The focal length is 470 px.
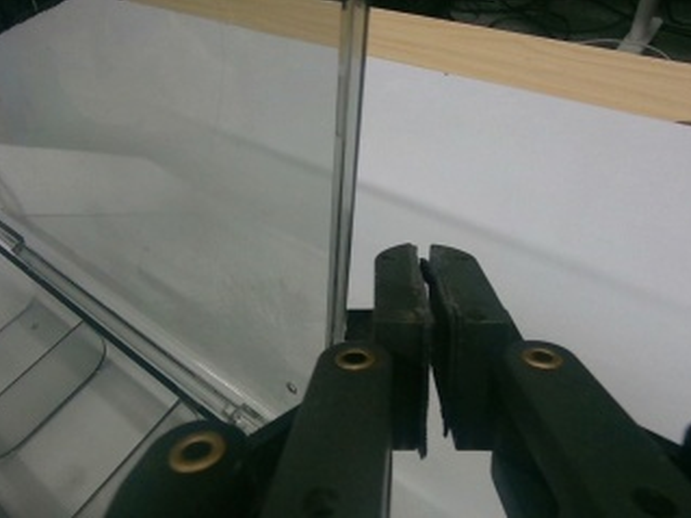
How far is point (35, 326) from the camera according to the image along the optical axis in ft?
0.731

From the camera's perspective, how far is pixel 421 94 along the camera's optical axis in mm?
281

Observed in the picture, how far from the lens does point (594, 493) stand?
1.76 inches

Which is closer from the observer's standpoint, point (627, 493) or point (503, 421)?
point (627, 493)

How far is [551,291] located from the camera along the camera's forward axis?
0.606ft

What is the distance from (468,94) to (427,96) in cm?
2.4

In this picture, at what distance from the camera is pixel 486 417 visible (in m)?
0.074

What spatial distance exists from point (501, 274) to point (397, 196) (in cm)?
6.7

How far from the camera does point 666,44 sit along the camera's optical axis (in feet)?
4.177

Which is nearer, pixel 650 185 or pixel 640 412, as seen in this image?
pixel 640 412

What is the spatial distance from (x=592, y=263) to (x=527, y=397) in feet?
0.499

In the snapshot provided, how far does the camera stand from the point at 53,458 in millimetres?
182

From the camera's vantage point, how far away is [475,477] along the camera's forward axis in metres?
0.150

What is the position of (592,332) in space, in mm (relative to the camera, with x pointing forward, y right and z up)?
(171, 93, -28)

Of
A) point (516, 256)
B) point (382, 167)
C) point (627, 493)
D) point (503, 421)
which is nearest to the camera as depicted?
point (627, 493)

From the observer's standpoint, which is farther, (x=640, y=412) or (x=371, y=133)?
(x=371, y=133)

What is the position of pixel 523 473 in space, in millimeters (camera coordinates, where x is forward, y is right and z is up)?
(60, 23, -28)

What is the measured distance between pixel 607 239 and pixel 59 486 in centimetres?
23.2

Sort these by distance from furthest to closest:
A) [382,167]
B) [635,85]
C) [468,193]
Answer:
[635,85], [382,167], [468,193]

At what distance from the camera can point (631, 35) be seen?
1264mm

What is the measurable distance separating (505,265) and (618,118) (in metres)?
0.115

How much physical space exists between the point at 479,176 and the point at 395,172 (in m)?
0.043

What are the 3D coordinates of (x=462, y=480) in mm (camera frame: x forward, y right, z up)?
(150, 38, -72)
